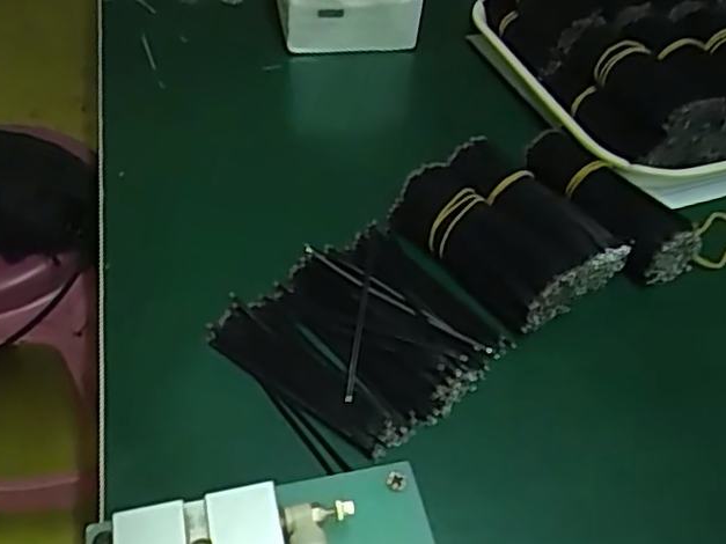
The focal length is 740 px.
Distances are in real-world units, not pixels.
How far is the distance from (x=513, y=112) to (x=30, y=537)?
0.880m

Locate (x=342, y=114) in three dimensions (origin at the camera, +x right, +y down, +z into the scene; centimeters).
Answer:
(-1.7, -12.6, 59.5)

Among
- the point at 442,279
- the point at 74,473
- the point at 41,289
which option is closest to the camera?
the point at 442,279

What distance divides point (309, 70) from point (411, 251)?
0.710 feet

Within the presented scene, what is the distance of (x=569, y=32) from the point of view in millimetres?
467

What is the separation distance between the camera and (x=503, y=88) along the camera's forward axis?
0.559 metres

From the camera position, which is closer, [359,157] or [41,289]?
[359,157]

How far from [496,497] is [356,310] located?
10.2 cm

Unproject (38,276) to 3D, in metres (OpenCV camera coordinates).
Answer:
(-0.320, 0.004, 0.734)

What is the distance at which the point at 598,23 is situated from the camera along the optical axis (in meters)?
0.467

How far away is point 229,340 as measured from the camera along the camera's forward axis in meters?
0.342

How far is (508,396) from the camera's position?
336mm

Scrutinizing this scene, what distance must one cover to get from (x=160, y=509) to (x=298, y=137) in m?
0.440

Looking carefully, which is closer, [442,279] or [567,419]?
[567,419]

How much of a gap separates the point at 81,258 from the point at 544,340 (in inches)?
21.46

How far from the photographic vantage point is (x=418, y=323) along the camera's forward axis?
13.52 inches

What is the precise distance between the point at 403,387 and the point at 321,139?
0.356 m

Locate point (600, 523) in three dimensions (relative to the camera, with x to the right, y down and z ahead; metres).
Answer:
(0.096, 0.101, 0.300)

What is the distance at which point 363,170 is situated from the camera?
66.0 cm

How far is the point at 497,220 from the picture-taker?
0.379 m

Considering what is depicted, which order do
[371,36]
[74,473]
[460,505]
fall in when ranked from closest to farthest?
[460,505] → [371,36] → [74,473]

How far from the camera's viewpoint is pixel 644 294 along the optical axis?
403 millimetres

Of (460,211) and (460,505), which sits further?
(460,211)
